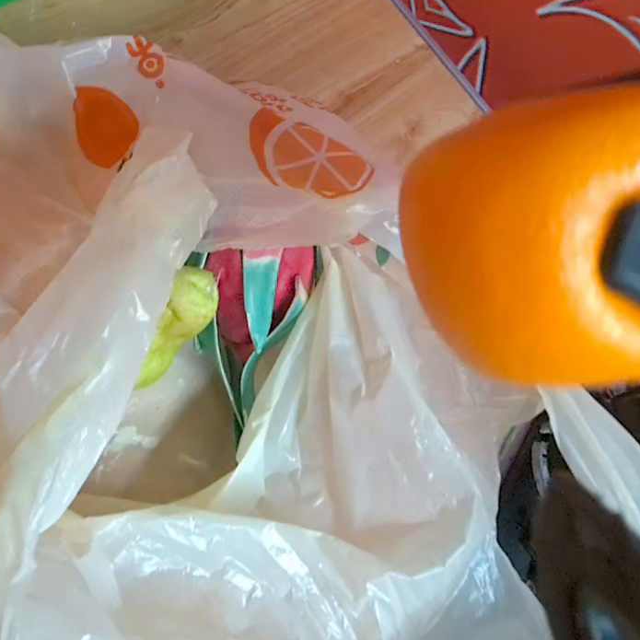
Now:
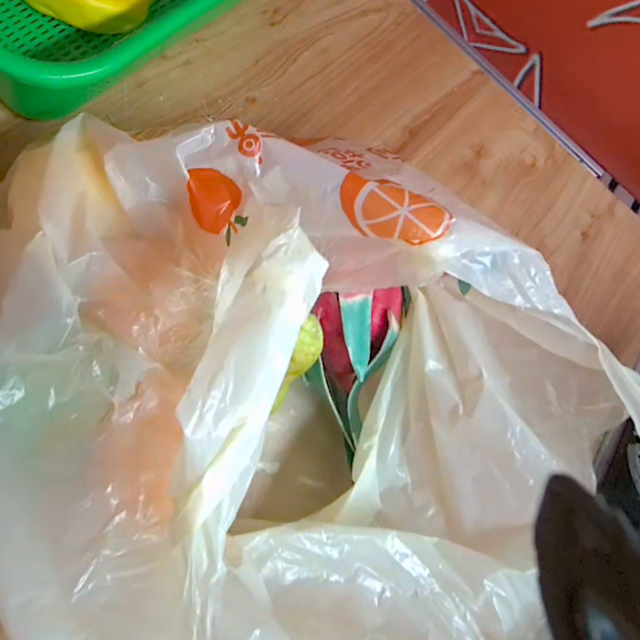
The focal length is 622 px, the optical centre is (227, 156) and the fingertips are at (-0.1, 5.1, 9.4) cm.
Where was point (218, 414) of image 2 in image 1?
[48, 366]
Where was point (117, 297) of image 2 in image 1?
out of view
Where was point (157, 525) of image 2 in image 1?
out of view
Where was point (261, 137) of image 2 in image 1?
[166, 58]
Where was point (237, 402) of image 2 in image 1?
[75, 354]
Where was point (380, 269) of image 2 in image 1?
[291, 227]
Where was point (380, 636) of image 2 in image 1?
out of view
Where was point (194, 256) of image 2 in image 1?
[74, 189]
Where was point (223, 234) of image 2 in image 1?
[113, 169]
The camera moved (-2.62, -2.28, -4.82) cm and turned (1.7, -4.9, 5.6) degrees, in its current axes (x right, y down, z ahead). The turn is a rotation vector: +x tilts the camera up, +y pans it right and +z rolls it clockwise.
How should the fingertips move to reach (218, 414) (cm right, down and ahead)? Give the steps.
Match in image 1: (48, 366)
Lens distortion: small
Without the rotation = (48, 366) rotated by (-1.7, 4.9, -5.6) degrees = (125, 396)
Disparity in x = 125 - 218 = -93 px
Pixels from centre = 125 - 227 = -102 px
Depth = (focal length · move right - pixels from centre · move ahead) / disparity = (622 · (-2.62) - (-102) · (-4.82)) / (-93) = (-1629.64 - 491.64) / (-93) = -2121.28 / (-93) = 22.8 cm
Right of the camera ≈ -0.3 cm
Down from the camera ≈ 8.9 cm
From the fingertips = (right, down, depth) - fingertips = (-0.3, 8.9, 22.8) - (-0.1, 5.1, 9.4) = (-0.2, 3.8, 13.4) cm
Between the fingers? no
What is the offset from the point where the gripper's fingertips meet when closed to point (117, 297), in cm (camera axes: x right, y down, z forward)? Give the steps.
Match in image 1: out of view, so can't triangulate
Estimated depth ≈ 31.2 cm
Right of the camera ≈ -5.6 cm
Down from the camera ≈ 6.7 cm
From the fingertips = (right, down, depth) - fingertips = (-5.6, 6.7, 31.2) - (-0.1, 5.1, 9.4) = (-5.5, 1.6, 21.8) cm
Between the fingers? no
